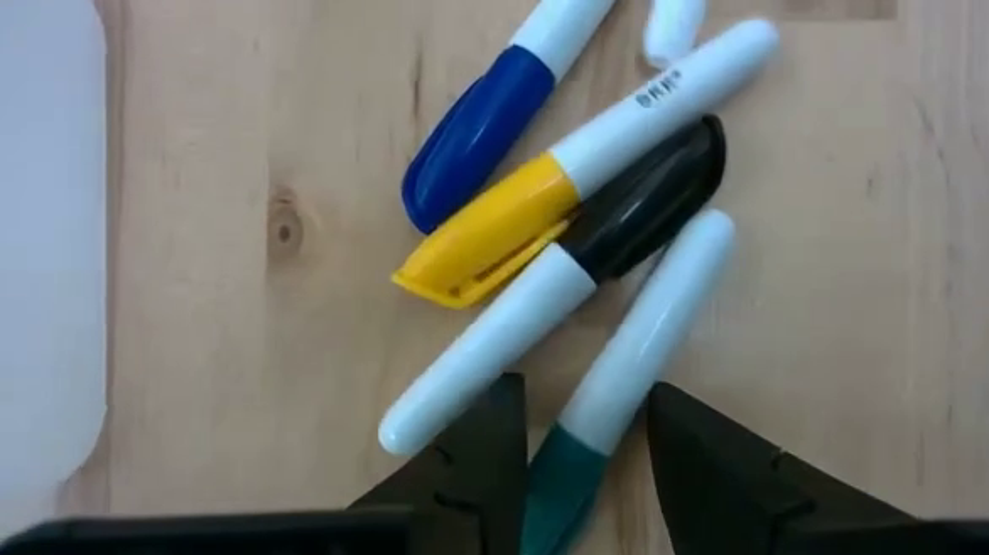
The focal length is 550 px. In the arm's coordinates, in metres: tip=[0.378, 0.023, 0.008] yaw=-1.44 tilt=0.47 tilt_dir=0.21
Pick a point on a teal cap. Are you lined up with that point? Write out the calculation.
Teal cap: pixel (567, 490)
Going straight down, the gripper lands at: (595, 403)
Offset right in the picture ≈ -0.006 m
Offset up in the picture ≈ -0.013 m
Picture right, in the arm's axes = (cos(yaw), sin(yaw)) = (cos(-1.44), sin(-1.44)) = (0.130, -0.991)
Picture up, in the arm's axes = (-sin(yaw), cos(yaw)) = (0.991, 0.130)
Move = offset right × picture right + offset up × picture up = -0.006 × (0.130, -0.991) + (-0.013) × (0.991, 0.130) = (-0.014, 0.004) m
Target = tip + move = (0.378, 0.023) + (-0.014, 0.004) = (0.364, 0.027) m
Distance to move = √((-0.014)² + 0.004²) = 0.015 m
Lined up (within 0.02 m)? 0.015 < 0.02, so yes
